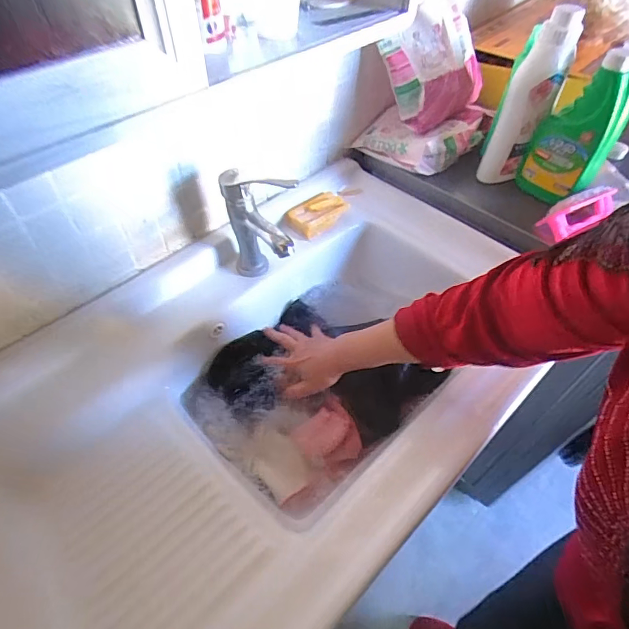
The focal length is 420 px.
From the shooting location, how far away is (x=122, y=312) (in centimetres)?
57.7

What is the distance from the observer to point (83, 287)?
556mm

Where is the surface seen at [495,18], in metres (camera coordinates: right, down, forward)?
(0.397, -0.652, 0.959)

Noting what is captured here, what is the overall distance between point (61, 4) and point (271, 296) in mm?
463

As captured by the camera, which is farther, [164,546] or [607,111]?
[607,111]

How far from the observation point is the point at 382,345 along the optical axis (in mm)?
559

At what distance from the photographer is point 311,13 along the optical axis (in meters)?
0.544

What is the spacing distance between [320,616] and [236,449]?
238mm

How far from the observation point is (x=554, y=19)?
0.616 m

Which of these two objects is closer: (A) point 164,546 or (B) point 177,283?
(A) point 164,546

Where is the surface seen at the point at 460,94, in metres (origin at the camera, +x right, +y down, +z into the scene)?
(0.256, -0.389, 0.765)

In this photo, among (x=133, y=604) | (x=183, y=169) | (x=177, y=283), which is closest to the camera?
(x=133, y=604)

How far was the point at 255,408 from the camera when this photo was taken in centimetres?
61.8

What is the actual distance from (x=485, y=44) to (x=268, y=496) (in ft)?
2.955

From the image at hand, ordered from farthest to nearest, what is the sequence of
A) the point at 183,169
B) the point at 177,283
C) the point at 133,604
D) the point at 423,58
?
the point at 423,58, the point at 177,283, the point at 183,169, the point at 133,604

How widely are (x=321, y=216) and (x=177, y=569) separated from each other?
54.0cm

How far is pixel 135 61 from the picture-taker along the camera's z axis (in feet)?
1.108

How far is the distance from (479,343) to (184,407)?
40.5 centimetres

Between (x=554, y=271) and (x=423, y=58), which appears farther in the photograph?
(x=423, y=58)

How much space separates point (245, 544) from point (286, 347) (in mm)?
311

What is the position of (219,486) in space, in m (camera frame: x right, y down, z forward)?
(-0.113, 0.202, 0.494)

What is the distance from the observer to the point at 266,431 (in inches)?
23.67

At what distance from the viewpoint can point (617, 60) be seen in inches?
23.15
